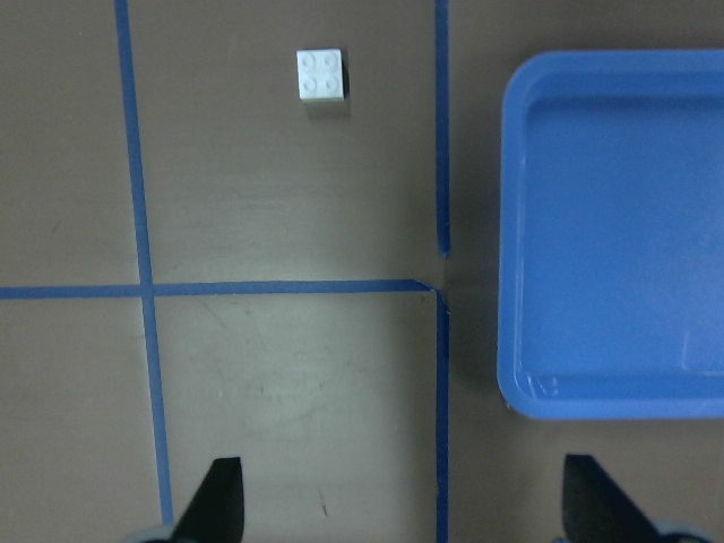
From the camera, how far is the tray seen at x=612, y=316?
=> about 0.41 m
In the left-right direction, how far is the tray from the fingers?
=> right by 0.18 m
